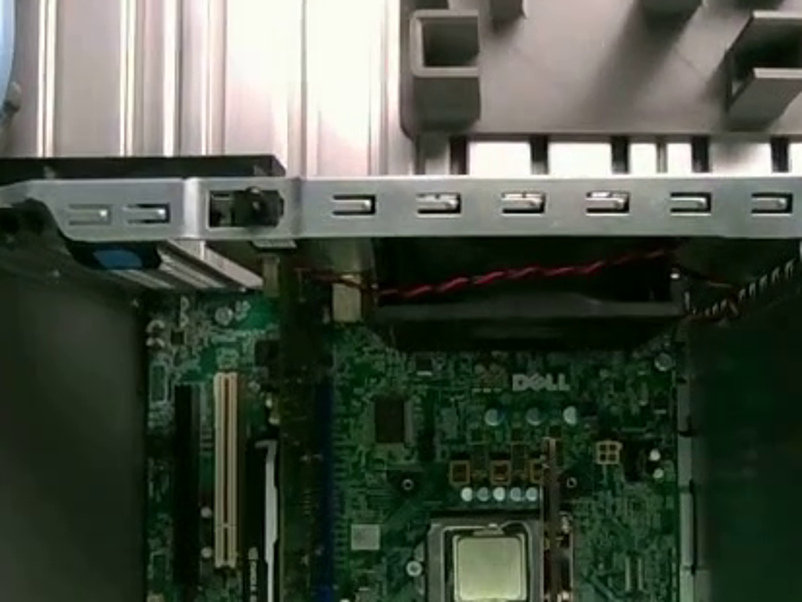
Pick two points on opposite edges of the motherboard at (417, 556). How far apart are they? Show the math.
True span ≈ 24.3 cm
Edges: (148, 563), (678, 551)
Apparent span = √((678 - 148)² + (563 - 551)²) = 530 px
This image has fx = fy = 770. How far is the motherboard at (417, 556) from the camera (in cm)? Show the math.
Distance from the camera = focal length × true span / apparent span = 770 × 24.3 / 530 = 35.3 cm
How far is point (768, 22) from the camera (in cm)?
33.8
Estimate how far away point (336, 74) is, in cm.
37.6
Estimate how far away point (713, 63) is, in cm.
37.3
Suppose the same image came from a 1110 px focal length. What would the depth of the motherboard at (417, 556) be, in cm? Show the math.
Distance from the camera = focal length × true span / apparent span = 1110 × 24.3 / 530 = 50.9 cm
